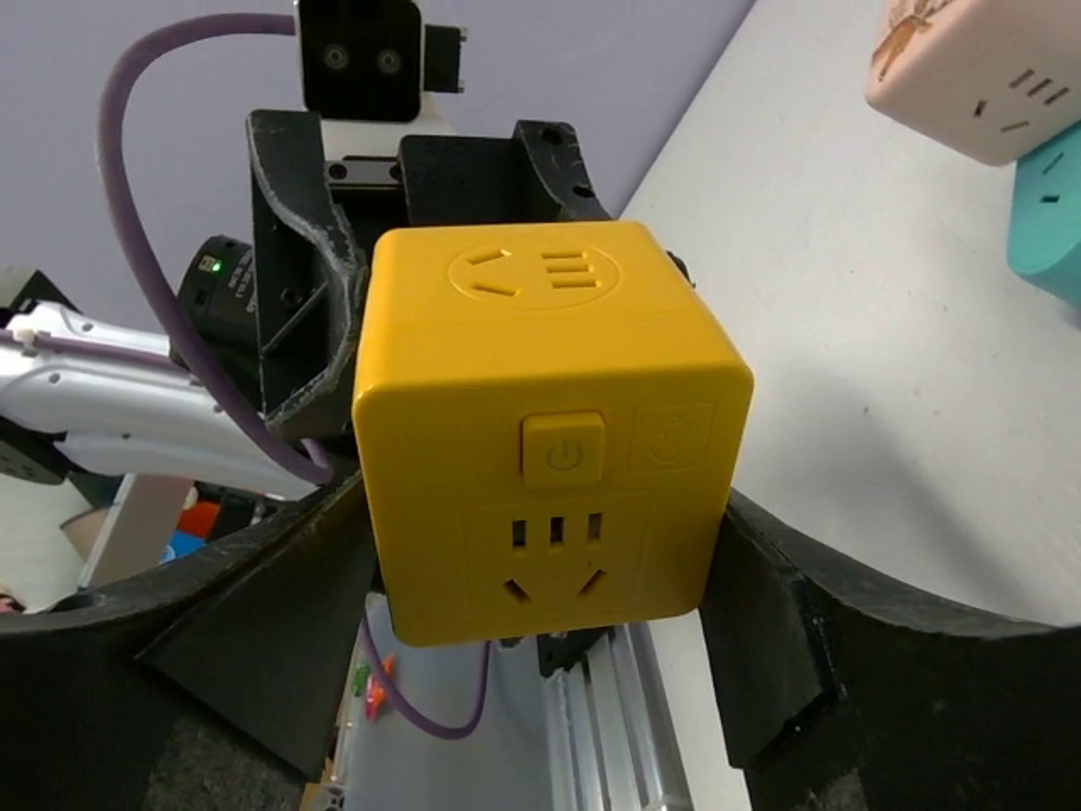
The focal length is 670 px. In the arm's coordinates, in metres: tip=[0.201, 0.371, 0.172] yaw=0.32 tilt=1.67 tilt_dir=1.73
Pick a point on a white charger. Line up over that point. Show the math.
White charger: at (982, 75)
Going straight down, the gripper lands at: (990, 674)
Offset right in the picture ~ 0.120 m
Offset up in the picture ~ 0.113 m
Picture right, in the arm's axes = (cos(yaw), sin(yaw)) = (cos(0.32), sin(0.32)) = (0.949, 0.315)
Picture up, in the arm's axes = (-sin(yaw), cos(yaw)) = (-0.315, 0.949)
Move = offset right * picture right + offset up * picture up = 0.120 * (0.949, 0.315) + 0.113 * (-0.315, 0.949) = (0.078, 0.145) m
Goal = tip + move = (0.201, 0.371) + (0.078, 0.145) = (0.279, 0.516) m
Distance to move = sqrt(0.078**2 + 0.145**2) = 0.165 m
Lined up before moving (within 0.02 m)? 0.165 >= 0.02, so no
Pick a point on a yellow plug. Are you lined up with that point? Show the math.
Yellow plug: at (553, 396)
Going straight down, the gripper lands at: (990, 674)
Offset right in the picture ~ 0.045 m (measured in the arm's xy plane; from this camera angle, the point appears left of the landing spot)
Offset up in the picture ~ -0.030 m (measured in the arm's xy plane; from this camera angle, the point appears above the landing spot)
Picture right, in the arm's axes = (cos(yaw), sin(yaw)) = (cos(0.32), sin(0.32)) = (0.949, 0.315)
Picture up, in the arm's axes = (-sin(yaw), cos(yaw)) = (-0.315, 0.949)
Move = offset right * picture right + offset up * picture up = 0.045 * (0.949, 0.315) + (-0.030) * (-0.315, 0.949) = (0.052, -0.014) m
Goal = tip + move = (0.201, 0.371) + (0.052, -0.014) = (0.253, 0.357) m
Distance to move = sqrt(0.052**2 + (-0.014)**2) = 0.054 m
Lined up (within 0.02 m)? 0.054 >= 0.02, so no
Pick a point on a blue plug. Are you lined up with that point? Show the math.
Blue plug: at (1044, 220)
Going straight down, the gripper lands at: (990, 674)
Offset right in the picture ~ 0.100 m
Offset up in the picture ~ 0.093 m
Picture right, in the arm's axes = (cos(yaw), sin(yaw)) = (cos(0.32), sin(0.32)) = (0.949, 0.315)
Picture up, in the arm's axes = (-sin(yaw), cos(yaw)) = (-0.315, 0.949)
Move = offset right * picture right + offset up * picture up = 0.100 * (0.949, 0.315) + 0.093 * (-0.315, 0.949) = (0.066, 0.120) m
Goal = tip + move = (0.201, 0.371) + (0.066, 0.120) = (0.267, 0.491) m
Distance to move = sqrt(0.066**2 + 0.120**2) = 0.137 m
Lined up (within 0.02 m)? 0.137 >= 0.02, so no
